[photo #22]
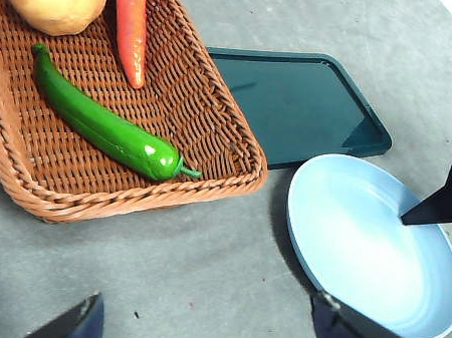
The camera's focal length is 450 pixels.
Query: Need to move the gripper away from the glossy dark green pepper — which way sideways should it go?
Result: right
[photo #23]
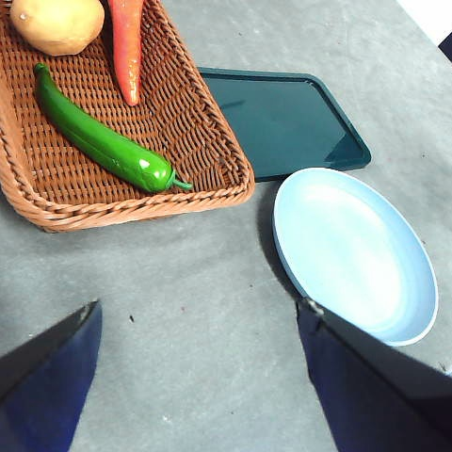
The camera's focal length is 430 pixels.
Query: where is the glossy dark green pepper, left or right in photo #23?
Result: left
